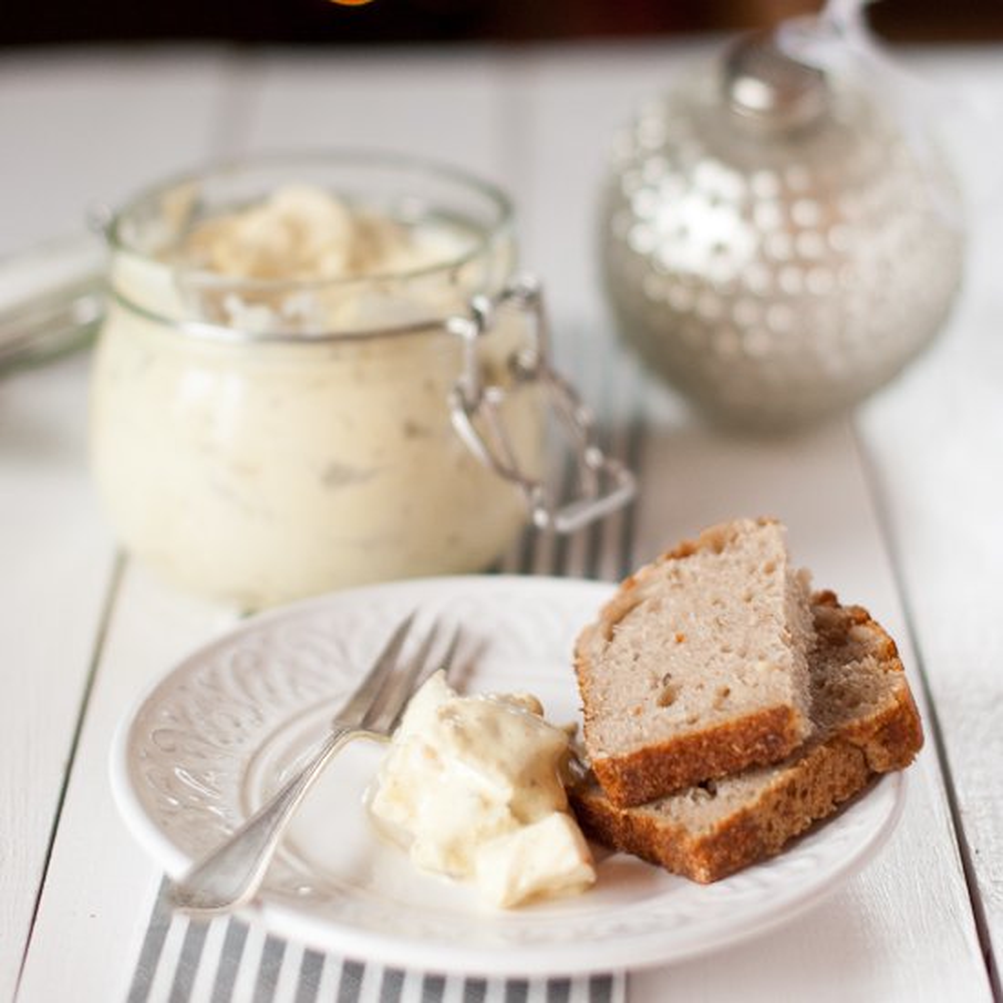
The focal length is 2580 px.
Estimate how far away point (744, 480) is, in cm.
81.7
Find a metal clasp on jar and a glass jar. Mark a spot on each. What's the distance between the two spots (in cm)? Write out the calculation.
Metal clasp on jar: at (562, 400), depth ≈ 73.0 cm
Glass jar: at (325, 392), depth ≈ 68.8 cm
Gap across the image ≈ 6.4 cm
Depth gap = 73.0 − 68.8 = 4.2 cm
Total distance = √(gap across the image² + depth gap²) = √(6.4² + 4.2²) = 7.7 cm
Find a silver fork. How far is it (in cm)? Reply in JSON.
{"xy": [274, 817], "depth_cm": 56.9}
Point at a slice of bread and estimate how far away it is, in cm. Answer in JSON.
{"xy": [786, 786], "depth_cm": 56.4}
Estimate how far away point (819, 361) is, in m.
0.800
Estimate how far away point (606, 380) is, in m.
0.894
